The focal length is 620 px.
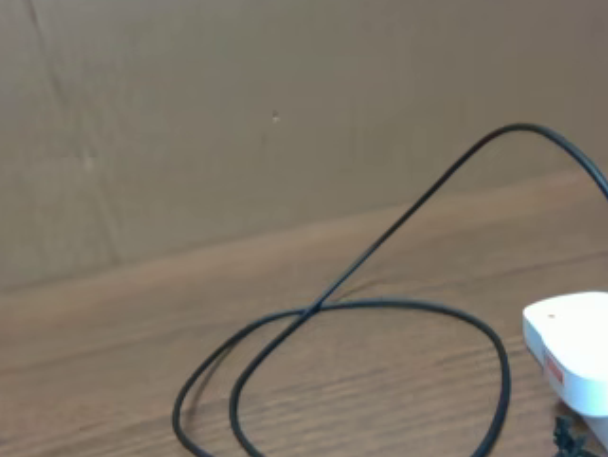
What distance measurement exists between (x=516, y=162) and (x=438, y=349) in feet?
0.962

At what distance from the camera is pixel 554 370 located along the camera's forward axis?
0.317m

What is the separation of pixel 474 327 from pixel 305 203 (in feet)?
0.836

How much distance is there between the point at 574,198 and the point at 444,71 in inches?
6.53

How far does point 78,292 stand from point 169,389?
22.4 centimetres

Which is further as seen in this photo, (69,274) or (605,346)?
(69,274)

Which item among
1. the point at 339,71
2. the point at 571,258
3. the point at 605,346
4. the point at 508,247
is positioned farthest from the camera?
the point at 339,71

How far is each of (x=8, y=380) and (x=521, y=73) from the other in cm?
53.4

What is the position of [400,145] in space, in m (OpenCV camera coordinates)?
(0.094, -0.082, 0.620)

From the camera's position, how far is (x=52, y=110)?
581mm

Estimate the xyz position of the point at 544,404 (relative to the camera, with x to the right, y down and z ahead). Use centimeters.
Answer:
(13.4, 9.9, 35.0)

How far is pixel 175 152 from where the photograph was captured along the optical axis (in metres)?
0.605

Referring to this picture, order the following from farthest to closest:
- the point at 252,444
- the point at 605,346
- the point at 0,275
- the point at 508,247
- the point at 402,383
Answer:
the point at 0,275, the point at 508,247, the point at 402,383, the point at 252,444, the point at 605,346

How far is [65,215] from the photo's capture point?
24.43 inches

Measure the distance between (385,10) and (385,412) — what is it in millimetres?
369

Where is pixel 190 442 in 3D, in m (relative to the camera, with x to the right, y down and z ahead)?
(-0.068, 0.128, 0.358)

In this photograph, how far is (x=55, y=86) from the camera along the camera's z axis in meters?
0.572

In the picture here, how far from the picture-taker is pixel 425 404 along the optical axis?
36.6 cm

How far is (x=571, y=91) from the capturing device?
0.613 meters

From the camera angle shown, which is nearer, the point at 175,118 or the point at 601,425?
the point at 601,425

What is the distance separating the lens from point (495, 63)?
59.7 cm

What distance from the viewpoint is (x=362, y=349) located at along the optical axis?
42.6 cm

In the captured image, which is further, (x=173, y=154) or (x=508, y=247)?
(x=173, y=154)
